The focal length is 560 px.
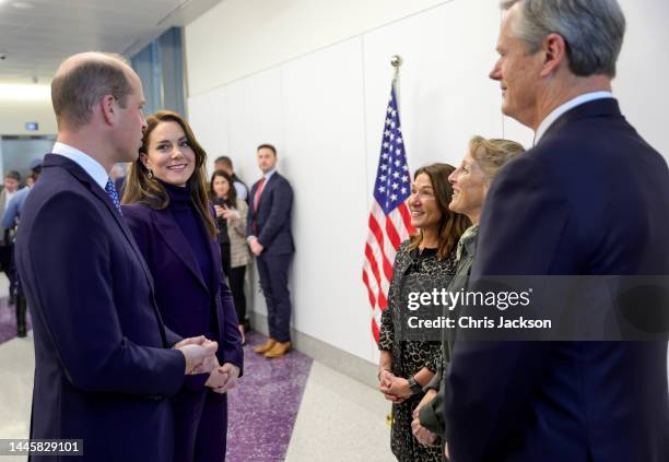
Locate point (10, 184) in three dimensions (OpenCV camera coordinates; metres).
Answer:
(-4.54, -0.66, 7.86)

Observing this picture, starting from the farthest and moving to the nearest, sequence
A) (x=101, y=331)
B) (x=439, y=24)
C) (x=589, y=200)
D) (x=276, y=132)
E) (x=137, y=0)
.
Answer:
1. (x=137, y=0)
2. (x=276, y=132)
3. (x=439, y=24)
4. (x=101, y=331)
5. (x=589, y=200)

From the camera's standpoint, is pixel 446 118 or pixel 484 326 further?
pixel 446 118

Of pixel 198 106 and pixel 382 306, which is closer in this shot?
pixel 382 306

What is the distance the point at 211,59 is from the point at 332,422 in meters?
4.35

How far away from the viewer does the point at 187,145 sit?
207 cm

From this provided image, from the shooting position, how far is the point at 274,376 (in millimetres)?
4254

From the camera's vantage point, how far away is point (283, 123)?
4824 millimetres

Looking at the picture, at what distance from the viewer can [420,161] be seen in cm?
340

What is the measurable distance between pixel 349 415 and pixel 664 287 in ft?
9.05

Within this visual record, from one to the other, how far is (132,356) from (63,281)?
0.22 meters

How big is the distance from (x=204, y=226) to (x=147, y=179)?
26 centimetres

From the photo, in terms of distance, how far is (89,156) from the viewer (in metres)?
1.33

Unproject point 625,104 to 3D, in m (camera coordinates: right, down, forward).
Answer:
(1.18, -0.51, 2.28)

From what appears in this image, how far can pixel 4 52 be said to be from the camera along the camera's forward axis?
8.12 metres

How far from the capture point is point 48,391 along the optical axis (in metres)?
1.24

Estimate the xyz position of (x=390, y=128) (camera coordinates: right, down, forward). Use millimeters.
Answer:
(332, -606, 3311)

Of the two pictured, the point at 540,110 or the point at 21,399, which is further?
the point at 21,399

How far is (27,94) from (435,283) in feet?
40.7

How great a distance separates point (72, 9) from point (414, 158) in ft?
15.2

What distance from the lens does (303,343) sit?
4770 mm

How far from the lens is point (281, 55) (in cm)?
480

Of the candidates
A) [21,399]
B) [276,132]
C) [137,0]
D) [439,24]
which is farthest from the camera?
[137,0]
